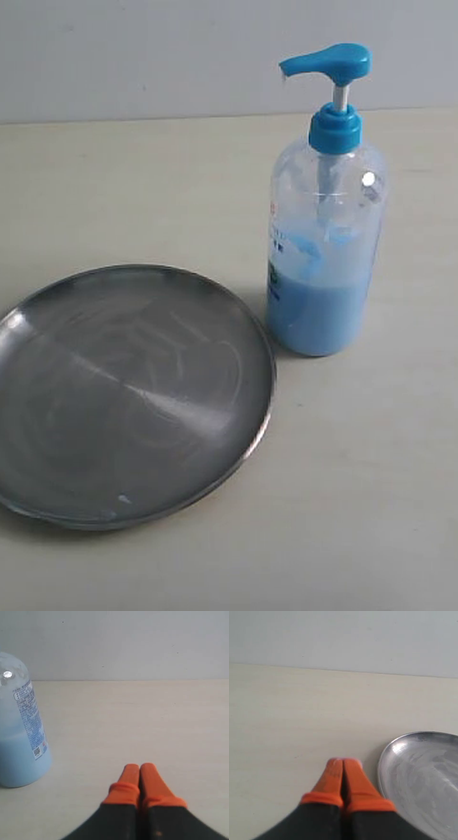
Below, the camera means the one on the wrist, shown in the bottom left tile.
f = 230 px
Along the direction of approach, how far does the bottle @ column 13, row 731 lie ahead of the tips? 188mm or so.
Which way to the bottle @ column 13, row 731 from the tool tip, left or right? Confirmed: left.
